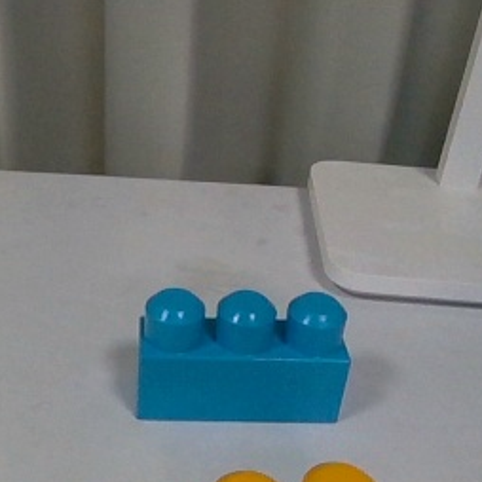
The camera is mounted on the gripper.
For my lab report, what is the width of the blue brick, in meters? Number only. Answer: 0.062
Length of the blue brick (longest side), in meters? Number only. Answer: 0.095
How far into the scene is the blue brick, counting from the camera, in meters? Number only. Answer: 0.338
